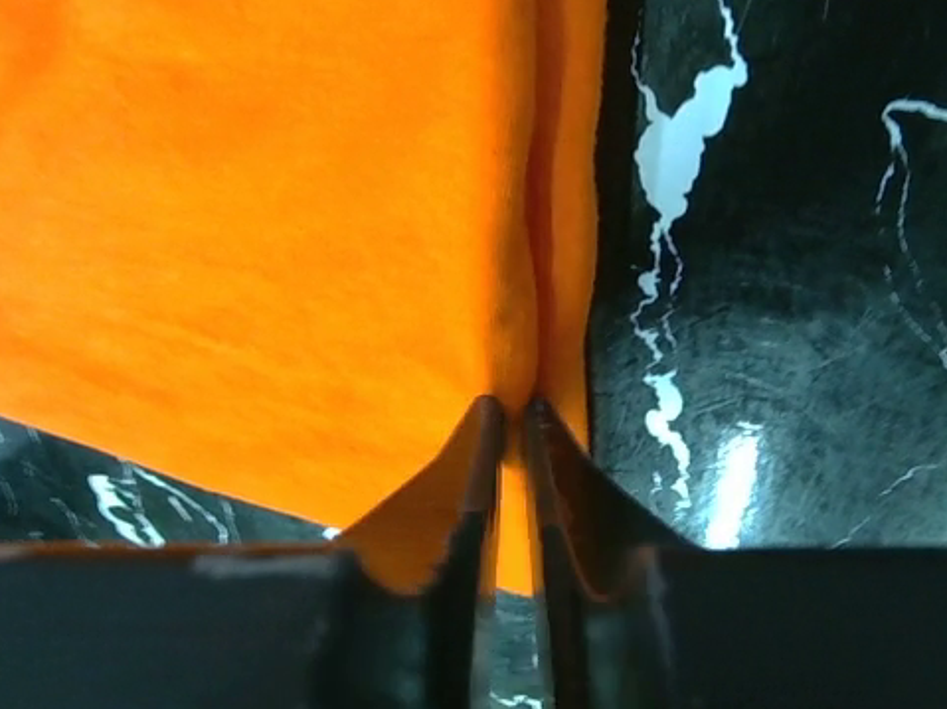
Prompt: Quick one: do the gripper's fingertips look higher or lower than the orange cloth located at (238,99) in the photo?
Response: Lower

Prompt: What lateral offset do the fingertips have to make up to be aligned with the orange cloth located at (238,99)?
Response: Left by 4.8 cm

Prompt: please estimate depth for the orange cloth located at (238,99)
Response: 13.7 cm

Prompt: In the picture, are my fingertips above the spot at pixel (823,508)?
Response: Yes

